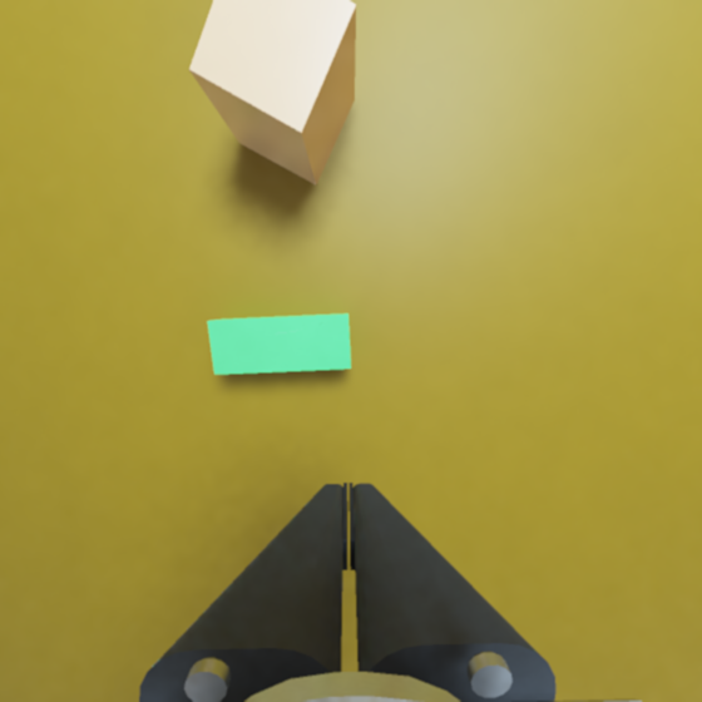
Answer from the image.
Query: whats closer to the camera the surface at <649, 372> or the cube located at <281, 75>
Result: the cube located at <281, 75>
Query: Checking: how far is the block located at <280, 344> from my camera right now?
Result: 17.2 cm
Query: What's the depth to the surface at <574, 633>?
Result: 23.4 cm
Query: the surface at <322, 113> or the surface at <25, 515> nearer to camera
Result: the surface at <322, 113>
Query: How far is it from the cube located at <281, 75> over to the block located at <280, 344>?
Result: 12.8 cm
